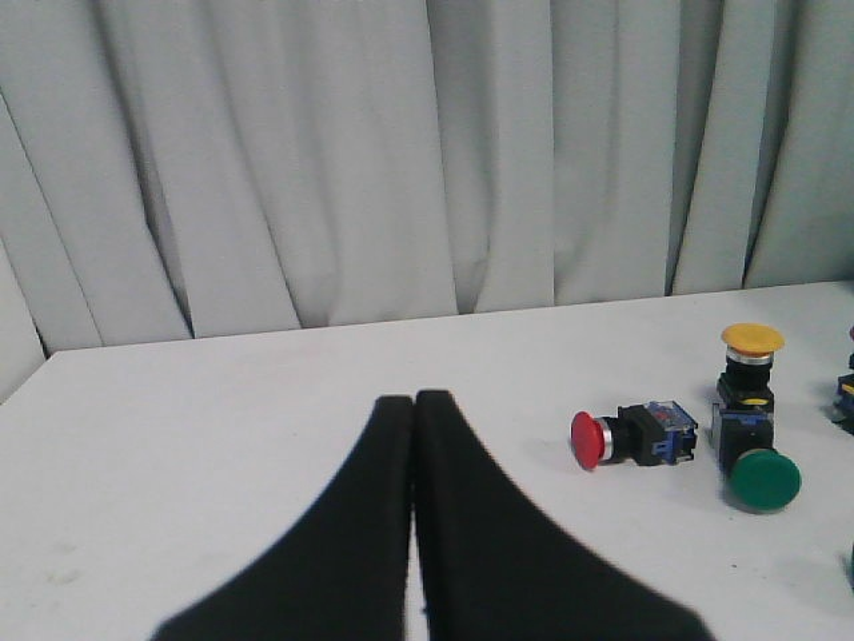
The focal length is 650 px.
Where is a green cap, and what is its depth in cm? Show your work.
Position in the image: (766, 481)
Opposite edges: (741, 503), (787, 456)
Size in the image = sqrt((787 - 741)**2 + (503 - 456)**2) = 66 px
Actual size ~ 3.8 cm
Depth = focal length * actual size / size in the image = 650 * 3.8 / 66 = 37.4 cm
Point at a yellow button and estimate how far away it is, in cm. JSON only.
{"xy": [753, 338], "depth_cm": 44.0}
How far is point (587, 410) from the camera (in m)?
0.505
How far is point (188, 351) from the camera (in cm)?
64.7
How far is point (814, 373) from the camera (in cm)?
53.6
